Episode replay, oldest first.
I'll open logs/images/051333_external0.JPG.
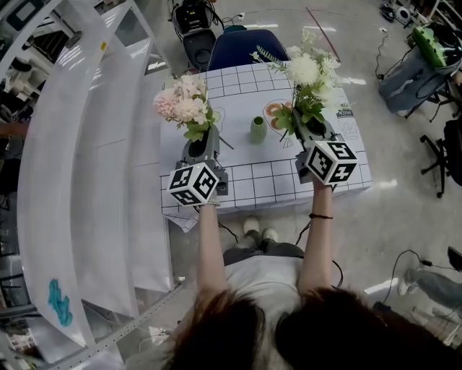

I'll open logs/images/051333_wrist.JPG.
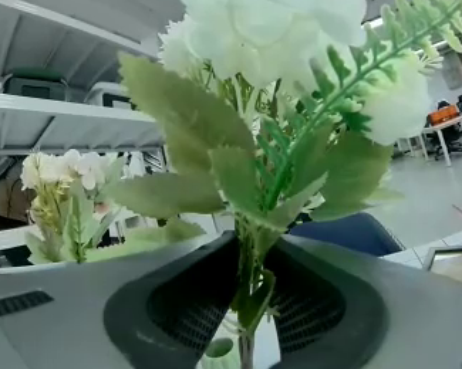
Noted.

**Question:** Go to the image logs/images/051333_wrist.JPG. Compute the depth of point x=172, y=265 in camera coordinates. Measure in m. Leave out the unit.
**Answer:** 0.080

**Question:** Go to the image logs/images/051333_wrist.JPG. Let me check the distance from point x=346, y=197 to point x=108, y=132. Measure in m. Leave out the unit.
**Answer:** 1.267

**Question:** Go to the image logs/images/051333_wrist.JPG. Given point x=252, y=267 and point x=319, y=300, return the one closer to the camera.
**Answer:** point x=319, y=300

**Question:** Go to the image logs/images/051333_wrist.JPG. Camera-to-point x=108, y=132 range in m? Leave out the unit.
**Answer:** 1.094

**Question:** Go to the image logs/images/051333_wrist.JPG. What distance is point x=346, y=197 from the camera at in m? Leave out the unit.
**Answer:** 0.103

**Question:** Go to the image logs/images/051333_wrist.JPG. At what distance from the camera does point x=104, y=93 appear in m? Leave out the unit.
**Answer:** 1.007

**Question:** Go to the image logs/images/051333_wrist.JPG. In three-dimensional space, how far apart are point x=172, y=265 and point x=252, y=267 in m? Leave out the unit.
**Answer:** 0.045

